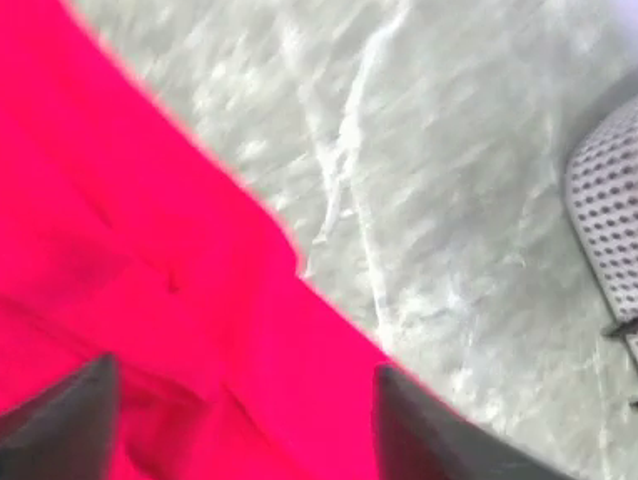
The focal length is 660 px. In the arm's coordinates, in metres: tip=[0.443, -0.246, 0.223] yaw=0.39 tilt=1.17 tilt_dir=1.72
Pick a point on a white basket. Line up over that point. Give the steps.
White basket: pixel (623, 211)
Where the gripper would land: (61, 410)
Offset right in the image ≈ 0.389 m
Offset up in the image ≈ 0.160 m
Image right, in the arm's axes = (cos(yaw), sin(yaw)) = (cos(0.39), sin(0.39)) = (0.925, 0.380)
Image up, in the arm's axes = (-sin(yaw), cos(yaw)) = (-0.380, 0.925)
Move = offset right × image right + offset up × image up = 0.389 × (0.925, 0.380) + 0.160 × (-0.380, 0.925) = (0.299, 0.296) m
Goal = tip + move = (0.443, -0.246) + (0.299, 0.296) = (0.742, 0.050) m
Distance to move = √(0.299² + 0.296²) = 0.421 m
Lined up already (within 0.02 m)? 0.421 ≥ 0.02, so no
